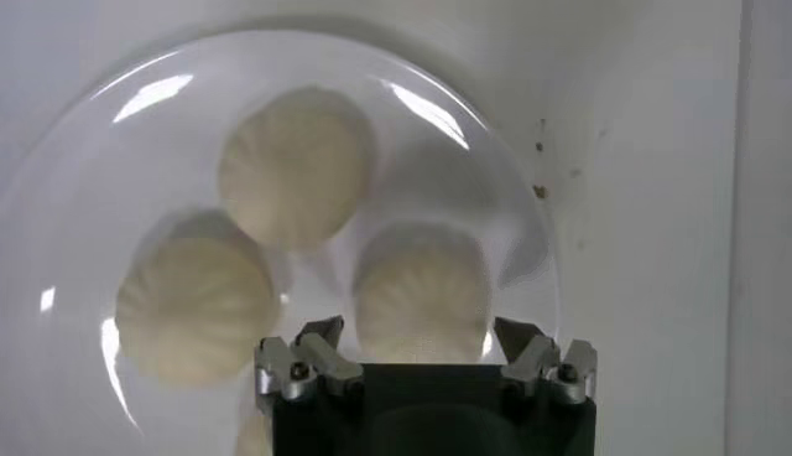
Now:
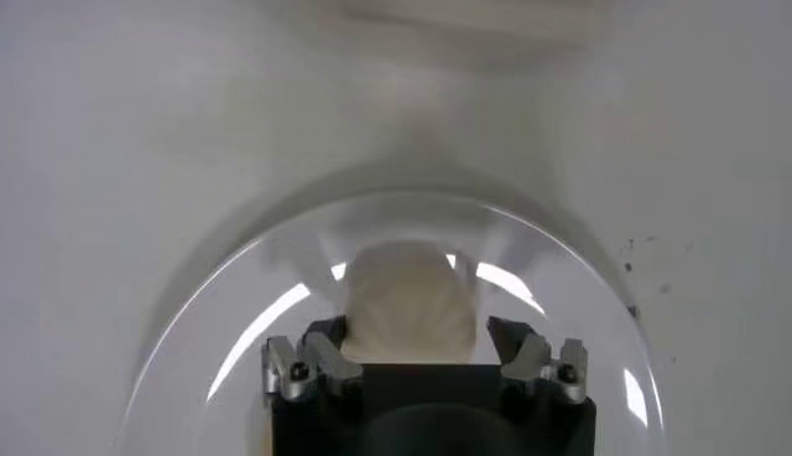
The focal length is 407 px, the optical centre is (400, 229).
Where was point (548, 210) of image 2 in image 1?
[458, 80]
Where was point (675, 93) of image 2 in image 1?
out of view
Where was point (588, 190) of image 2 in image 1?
[501, 64]
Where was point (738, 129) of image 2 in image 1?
[661, 15]
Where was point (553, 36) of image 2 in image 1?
out of view
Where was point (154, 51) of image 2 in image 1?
out of view
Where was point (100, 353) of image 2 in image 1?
out of view
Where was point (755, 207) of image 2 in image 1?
[675, 98]
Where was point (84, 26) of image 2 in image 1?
out of view
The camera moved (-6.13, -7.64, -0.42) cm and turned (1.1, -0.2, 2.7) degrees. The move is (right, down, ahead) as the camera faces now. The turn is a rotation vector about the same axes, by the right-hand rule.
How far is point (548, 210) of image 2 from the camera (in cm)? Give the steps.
In image 1: (458, 80)
Lens distortion: small
Corrected for the turn = (458, 80) rotated by (-1.1, 0.2, -2.7) degrees = (452, 86)
Parallax in y = 86 - 210 = -124 px
Pixels from centre = 86 - 229 = -143 px
Depth = (focal length · move down - pixels from centre · move ahead) / parallax = (407 · (-7.64) - (-143) · (-0.42)) / (-124) = (-3109.48 - 60.06) / (-124) = -3169.54 / (-124) = 25.6 cm
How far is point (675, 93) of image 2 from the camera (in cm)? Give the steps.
In image 1: out of view, so can't triangulate
Depth by eye ≈ 26.6 cm
